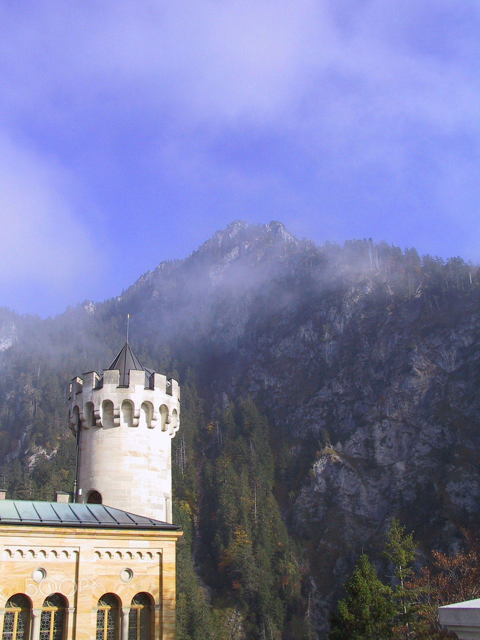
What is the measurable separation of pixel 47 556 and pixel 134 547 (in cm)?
300

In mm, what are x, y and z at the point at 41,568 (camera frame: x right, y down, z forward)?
(-6576, 8215, 18625)

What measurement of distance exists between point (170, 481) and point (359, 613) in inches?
534

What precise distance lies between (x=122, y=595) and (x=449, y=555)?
69.9 metres

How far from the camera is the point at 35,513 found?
20.1 m

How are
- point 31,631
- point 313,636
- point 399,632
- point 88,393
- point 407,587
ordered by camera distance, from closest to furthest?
1. point 31,631
2. point 88,393
3. point 399,632
4. point 407,587
5. point 313,636

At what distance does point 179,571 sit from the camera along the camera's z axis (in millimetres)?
67812

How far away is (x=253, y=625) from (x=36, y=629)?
64012 mm

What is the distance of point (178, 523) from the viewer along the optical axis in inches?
3066

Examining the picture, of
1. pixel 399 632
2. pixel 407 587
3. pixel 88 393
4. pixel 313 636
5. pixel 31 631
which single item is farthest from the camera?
pixel 313 636

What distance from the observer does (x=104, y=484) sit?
23.5m

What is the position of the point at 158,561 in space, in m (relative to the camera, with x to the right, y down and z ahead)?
(-2.95, 8.76, 20.42)

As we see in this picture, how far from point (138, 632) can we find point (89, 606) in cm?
206

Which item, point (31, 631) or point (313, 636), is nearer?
point (31, 631)

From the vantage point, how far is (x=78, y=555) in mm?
19203

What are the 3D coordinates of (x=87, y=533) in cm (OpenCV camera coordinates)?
(-528, 735, 1945)

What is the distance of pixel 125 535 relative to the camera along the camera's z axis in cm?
2014

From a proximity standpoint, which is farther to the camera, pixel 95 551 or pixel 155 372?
pixel 155 372

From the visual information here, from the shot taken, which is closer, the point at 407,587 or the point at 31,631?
the point at 31,631

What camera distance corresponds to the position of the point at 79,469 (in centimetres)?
2461

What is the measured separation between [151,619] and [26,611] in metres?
4.20

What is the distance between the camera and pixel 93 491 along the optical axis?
2372 cm

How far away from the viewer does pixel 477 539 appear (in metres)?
77.4
